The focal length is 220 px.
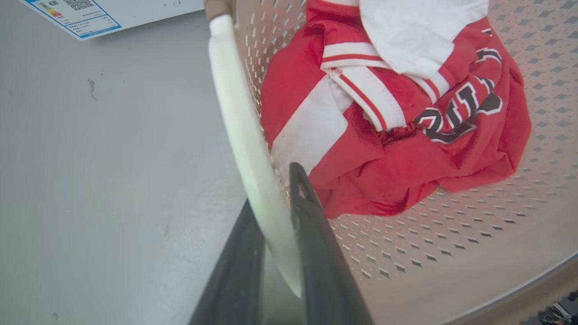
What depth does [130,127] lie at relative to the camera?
25.5cm
